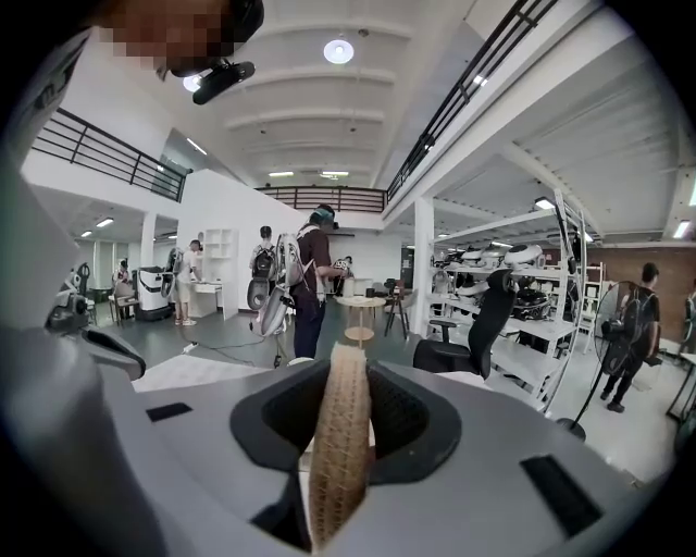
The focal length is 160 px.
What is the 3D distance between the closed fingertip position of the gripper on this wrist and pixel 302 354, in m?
1.43

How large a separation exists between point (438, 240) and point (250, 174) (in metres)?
8.28

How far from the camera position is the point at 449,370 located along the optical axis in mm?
896

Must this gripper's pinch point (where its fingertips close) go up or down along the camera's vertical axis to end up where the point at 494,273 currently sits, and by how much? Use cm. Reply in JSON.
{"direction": "up", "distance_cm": 10.3}

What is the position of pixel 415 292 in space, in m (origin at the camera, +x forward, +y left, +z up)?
(2.536, -1.066, -0.189)

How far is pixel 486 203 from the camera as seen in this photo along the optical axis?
2.62 metres

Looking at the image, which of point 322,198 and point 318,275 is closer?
point 318,275

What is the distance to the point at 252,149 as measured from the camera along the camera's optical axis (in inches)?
197.38

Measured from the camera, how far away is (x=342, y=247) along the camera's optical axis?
5506mm

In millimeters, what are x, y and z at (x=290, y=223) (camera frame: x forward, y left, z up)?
(3246, 1238, 1197)

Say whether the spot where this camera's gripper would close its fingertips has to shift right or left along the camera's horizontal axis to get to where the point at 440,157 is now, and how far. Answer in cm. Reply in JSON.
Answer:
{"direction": "right", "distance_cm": 118.8}

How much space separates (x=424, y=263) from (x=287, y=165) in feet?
24.57

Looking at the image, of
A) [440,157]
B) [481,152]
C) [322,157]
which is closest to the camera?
[481,152]

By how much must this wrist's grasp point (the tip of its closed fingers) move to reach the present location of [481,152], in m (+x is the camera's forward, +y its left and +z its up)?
(1.022, -1.325, 1.334)

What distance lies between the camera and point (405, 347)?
7.017ft

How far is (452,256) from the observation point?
1922 mm

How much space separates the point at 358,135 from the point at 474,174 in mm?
4817

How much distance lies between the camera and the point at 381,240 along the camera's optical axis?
561.6 centimetres

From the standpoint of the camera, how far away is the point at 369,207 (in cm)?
475.1

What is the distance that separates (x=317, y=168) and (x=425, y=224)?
259.72 inches

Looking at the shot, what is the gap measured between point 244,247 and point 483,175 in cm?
460.3

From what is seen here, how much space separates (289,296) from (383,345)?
157.2 cm

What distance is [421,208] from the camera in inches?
95.30

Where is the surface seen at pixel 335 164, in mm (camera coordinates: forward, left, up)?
(6430, 636, 5157)

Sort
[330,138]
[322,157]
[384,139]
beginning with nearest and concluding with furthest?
[384,139] < [330,138] < [322,157]

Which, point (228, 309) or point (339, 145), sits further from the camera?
point (339, 145)

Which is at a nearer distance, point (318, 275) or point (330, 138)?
point (318, 275)
